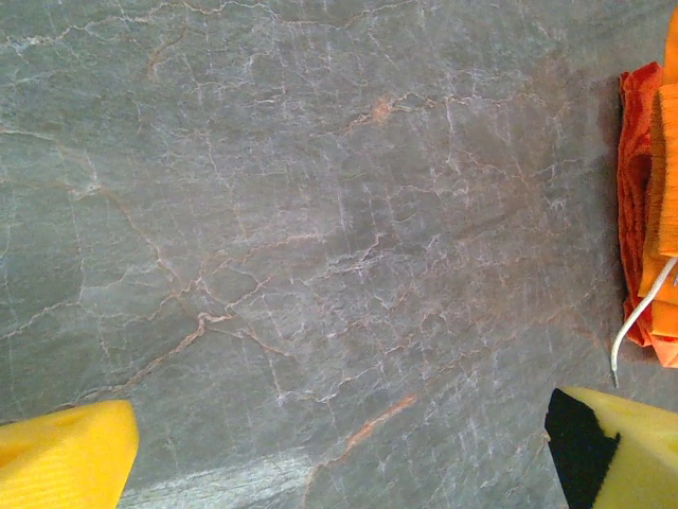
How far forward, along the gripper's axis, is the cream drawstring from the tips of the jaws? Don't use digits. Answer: Twenty-seven centimetres
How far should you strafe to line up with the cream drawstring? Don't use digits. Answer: Right: thirty centimetres
